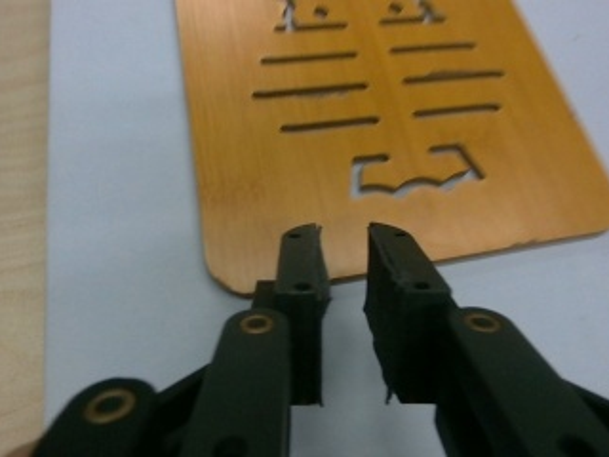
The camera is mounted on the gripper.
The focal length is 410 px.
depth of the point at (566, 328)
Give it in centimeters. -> 12.4 cm.
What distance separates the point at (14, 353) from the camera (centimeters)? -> 12.5 cm.
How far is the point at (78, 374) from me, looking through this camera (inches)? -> 4.2 in.
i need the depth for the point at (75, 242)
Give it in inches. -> 4.7 in.
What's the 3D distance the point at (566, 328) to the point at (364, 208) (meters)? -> 0.071 m.
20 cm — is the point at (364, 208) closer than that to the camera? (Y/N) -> Y.
